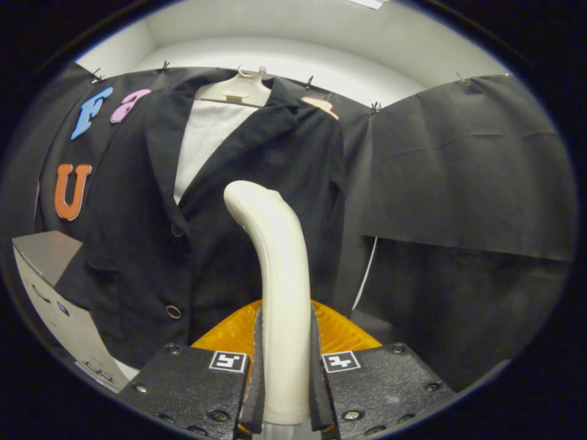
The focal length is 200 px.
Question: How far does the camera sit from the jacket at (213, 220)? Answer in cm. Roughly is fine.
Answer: 23

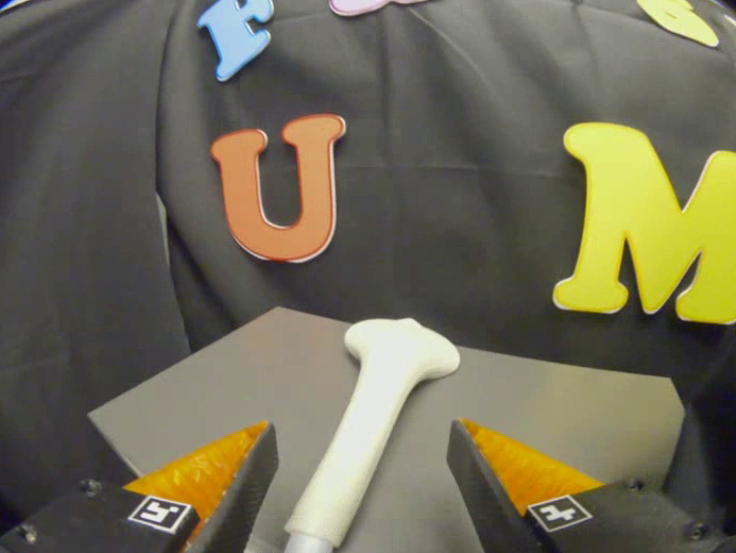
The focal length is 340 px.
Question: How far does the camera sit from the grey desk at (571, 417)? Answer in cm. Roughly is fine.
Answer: 23

